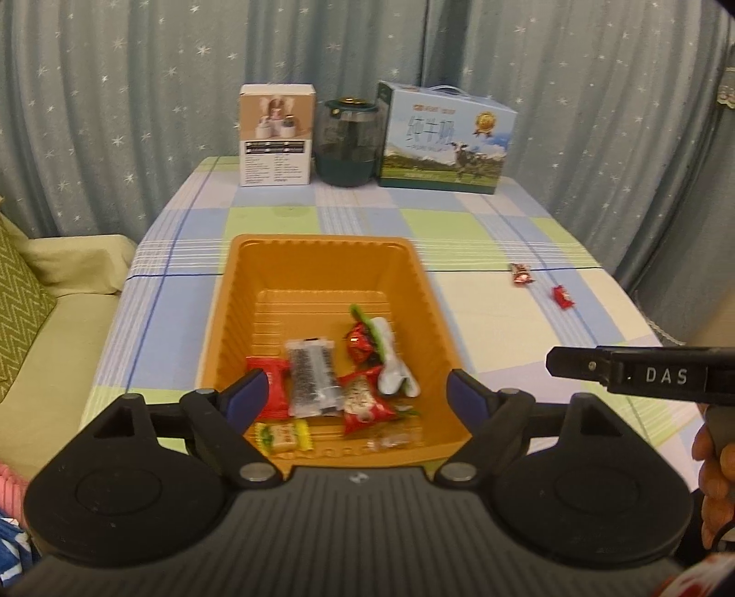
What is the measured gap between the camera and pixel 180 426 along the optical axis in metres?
0.084

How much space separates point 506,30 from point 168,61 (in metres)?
0.833

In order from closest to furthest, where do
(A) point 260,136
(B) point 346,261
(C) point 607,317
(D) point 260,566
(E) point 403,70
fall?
(D) point 260,566 → (B) point 346,261 → (C) point 607,317 → (A) point 260,136 → (E) point 403,70

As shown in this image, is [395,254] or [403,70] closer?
[395,254]

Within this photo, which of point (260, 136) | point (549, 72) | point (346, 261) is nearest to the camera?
point (346, 261)

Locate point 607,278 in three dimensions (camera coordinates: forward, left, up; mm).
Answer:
(534, -477, 25)

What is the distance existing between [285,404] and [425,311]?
0.529 ft

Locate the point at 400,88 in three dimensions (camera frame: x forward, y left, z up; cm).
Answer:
(55.9, -7.7, 37.8)

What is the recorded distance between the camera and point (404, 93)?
0.550 metres

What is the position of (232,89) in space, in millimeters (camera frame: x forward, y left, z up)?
(666, 296, 471)

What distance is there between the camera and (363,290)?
43.1 centimetres

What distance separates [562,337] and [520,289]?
0.101 m

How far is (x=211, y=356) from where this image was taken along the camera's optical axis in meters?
0.257

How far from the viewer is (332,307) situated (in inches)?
15.92

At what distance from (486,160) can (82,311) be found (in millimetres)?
1095

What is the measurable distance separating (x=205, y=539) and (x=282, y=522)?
0.014m

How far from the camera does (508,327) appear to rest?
0.415 m

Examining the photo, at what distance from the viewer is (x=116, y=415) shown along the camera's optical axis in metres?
0.074

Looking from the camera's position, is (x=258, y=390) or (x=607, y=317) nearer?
(x=258, y=390)

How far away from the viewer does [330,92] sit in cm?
77.1

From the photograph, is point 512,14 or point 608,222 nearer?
point 512,14

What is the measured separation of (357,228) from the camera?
1.765 feet

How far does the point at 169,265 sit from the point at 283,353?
222 mm
